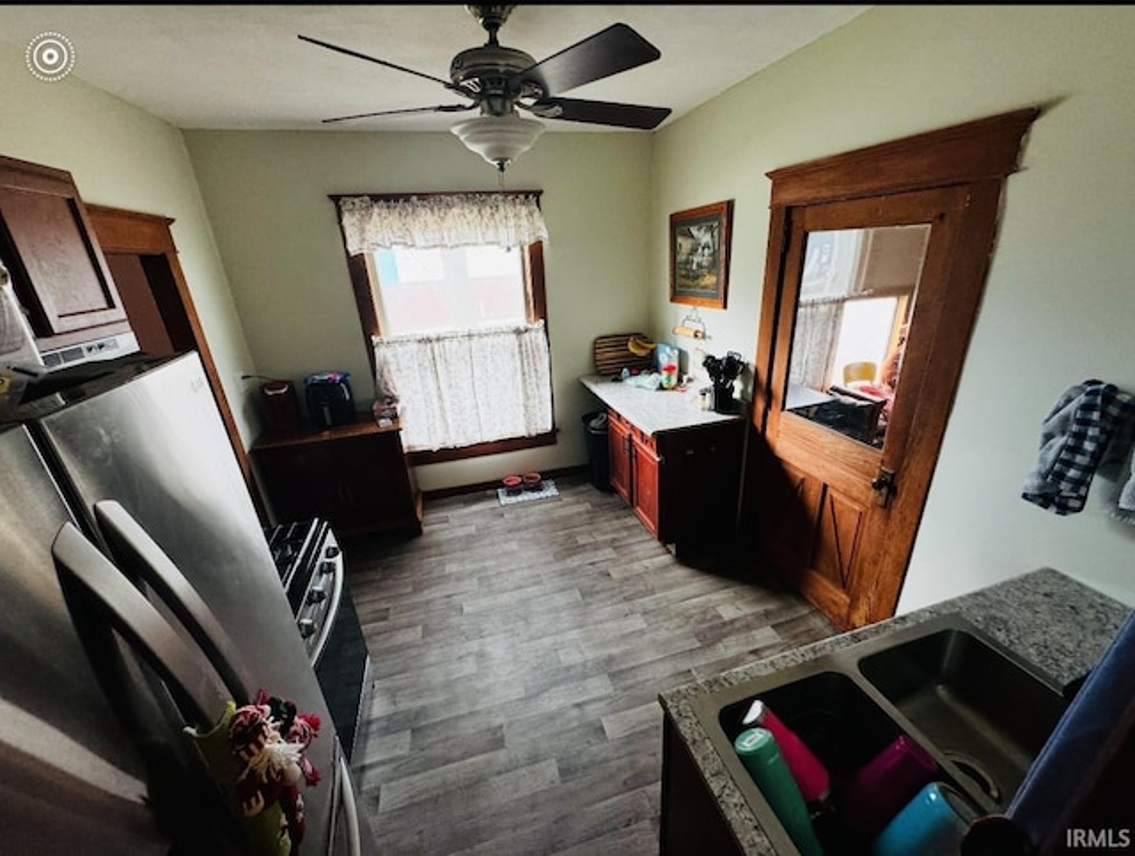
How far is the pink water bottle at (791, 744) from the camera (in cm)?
99.1
